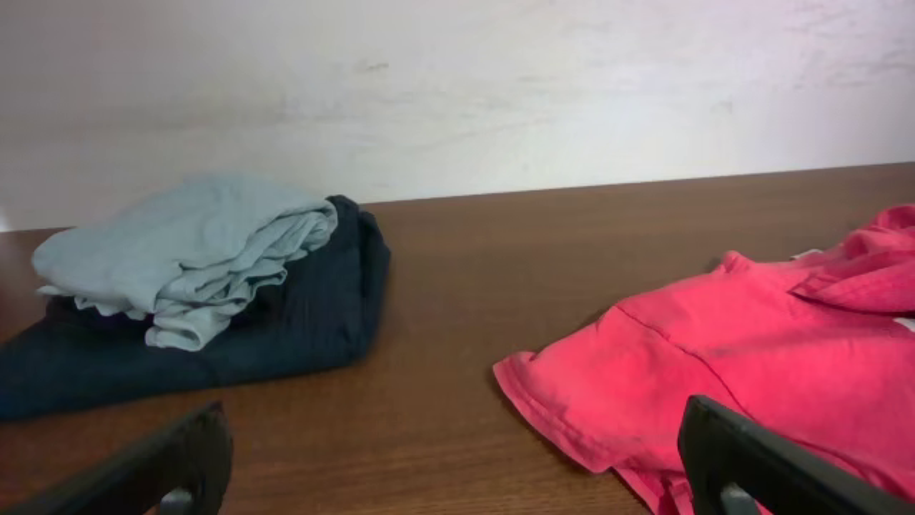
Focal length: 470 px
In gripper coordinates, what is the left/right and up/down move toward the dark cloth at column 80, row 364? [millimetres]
Aligning the claw with the dark cloth at column 80, row 364 in gripper coordinates takes 256 mm to the left and 129 mm down.
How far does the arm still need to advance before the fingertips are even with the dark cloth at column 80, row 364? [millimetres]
177 mm from the fingertips.
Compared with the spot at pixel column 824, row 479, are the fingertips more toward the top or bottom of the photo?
The fingertips are closer to the top edge than the spot at pixel column 824, row 479.
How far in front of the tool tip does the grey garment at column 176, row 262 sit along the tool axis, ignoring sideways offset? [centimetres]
About 21.5 cm.
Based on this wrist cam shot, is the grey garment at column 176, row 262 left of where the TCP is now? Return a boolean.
true
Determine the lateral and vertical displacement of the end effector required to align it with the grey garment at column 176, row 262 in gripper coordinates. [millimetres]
Go 196 mm to the left and 71 mm down.
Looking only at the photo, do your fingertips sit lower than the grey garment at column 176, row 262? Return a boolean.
True.
